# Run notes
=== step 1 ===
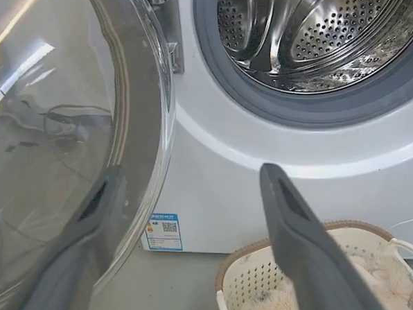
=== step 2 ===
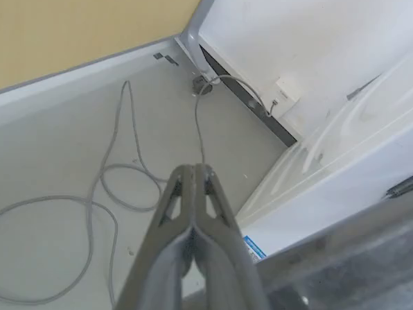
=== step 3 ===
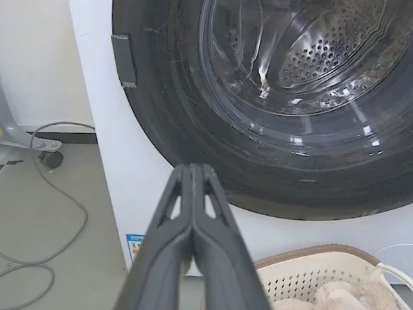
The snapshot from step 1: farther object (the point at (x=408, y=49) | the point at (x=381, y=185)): point at (x=381, y=185)
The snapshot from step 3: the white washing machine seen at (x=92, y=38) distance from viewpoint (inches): 16.2
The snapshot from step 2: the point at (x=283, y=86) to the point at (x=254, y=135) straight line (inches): 7.1
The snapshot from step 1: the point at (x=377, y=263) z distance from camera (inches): 21.2
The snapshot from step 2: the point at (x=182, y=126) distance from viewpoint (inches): 38.9
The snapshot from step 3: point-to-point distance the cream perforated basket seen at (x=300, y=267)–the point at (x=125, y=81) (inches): 15.7
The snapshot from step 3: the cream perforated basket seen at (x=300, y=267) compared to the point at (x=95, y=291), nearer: cream perforated basket seen at (x=300, y=267)
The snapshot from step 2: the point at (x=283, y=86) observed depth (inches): 42.7
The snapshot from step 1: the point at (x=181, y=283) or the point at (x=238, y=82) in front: point at (x=238, y=82)
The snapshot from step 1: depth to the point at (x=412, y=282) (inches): 19.5
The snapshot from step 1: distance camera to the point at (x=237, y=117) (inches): 19.7
